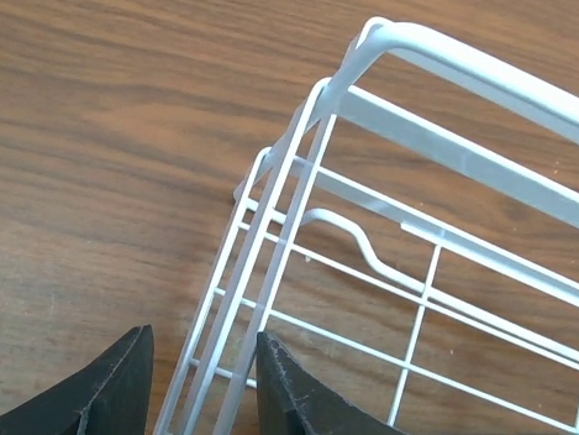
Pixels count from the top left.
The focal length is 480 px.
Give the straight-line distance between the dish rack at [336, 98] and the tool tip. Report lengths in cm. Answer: Approx. 8.0 cm.
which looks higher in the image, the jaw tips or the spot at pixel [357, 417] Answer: The jaw tips.
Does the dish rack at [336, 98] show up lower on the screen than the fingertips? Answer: No.
